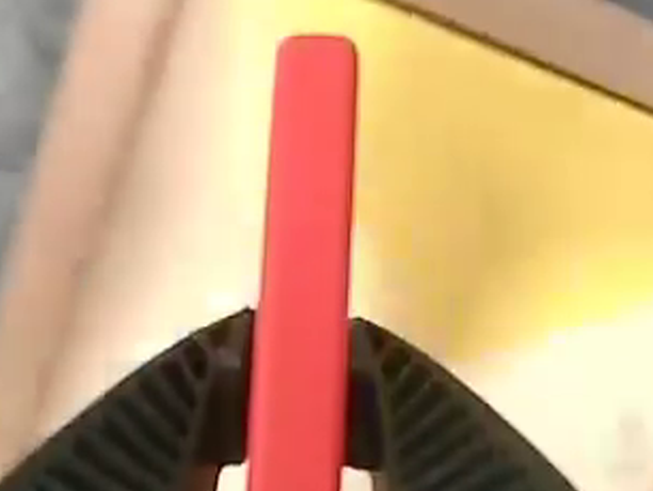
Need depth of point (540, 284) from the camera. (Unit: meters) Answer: Approx. 0.141 meters
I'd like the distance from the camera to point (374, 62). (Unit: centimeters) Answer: Approx. 13.0 centimeters
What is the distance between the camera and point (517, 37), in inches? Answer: Approx. 5.0 inches
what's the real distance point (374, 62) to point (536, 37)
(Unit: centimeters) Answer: Approx. 2.2 centimeters
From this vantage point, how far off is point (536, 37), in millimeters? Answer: Approx. 128 millimeters
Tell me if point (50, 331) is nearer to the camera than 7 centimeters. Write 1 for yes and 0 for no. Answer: 0
